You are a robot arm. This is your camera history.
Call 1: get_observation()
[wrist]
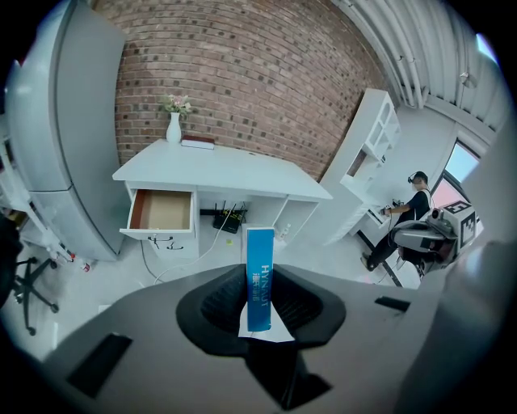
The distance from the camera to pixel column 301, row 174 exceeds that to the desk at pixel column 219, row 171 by 426 millimetres.
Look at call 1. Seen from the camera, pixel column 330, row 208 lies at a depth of 1413 millimetres.
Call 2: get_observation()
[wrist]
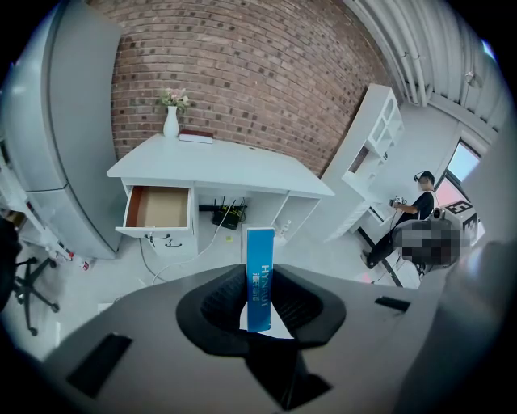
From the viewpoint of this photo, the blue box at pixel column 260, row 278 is 96 millimetres away.
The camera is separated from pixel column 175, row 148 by 583 millimetres.
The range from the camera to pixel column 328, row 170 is 1442 millimetres.
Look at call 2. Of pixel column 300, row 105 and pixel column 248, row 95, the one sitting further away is pixel column 300, row 105.
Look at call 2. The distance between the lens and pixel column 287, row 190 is 676 millimetres.
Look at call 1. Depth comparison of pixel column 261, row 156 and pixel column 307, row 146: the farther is pixel column 307, row 146.
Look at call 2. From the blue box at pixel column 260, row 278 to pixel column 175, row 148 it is 785 millimetres.
